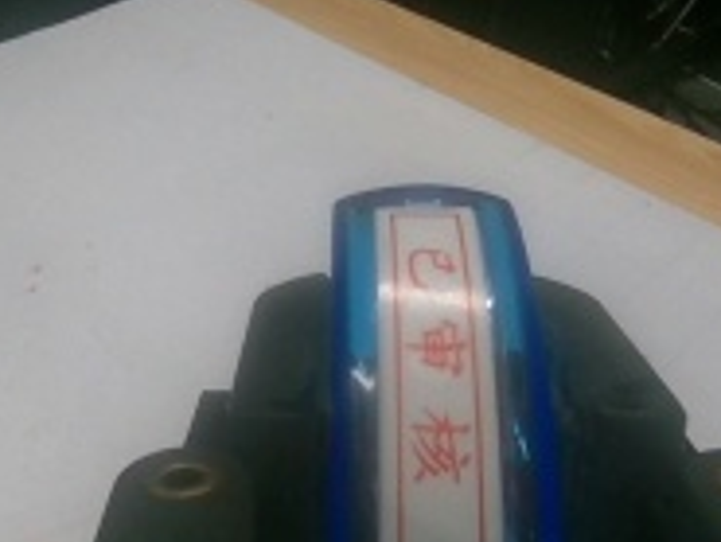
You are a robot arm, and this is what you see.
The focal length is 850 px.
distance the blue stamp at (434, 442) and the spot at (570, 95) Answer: Approx. 44 cm.
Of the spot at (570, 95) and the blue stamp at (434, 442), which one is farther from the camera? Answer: The spot at (570, 95).
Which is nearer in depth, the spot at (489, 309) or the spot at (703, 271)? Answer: The spot at (489, 309).
